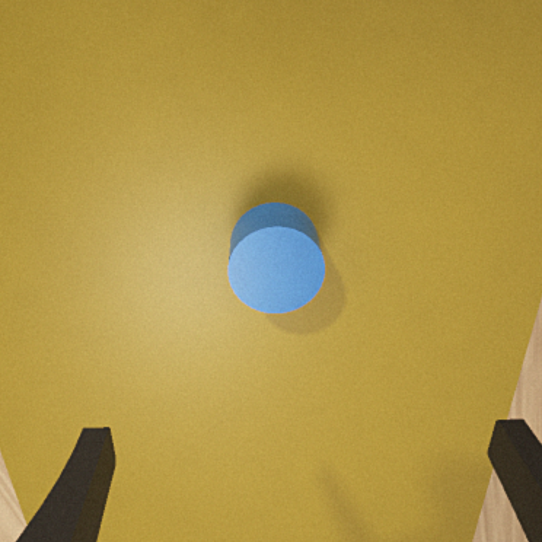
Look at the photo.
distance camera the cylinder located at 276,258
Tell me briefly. Roughly 19.6 cm.
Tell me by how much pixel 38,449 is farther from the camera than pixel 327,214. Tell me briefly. 5.1 cm more distance.
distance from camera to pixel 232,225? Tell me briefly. Around 21.5 cm.
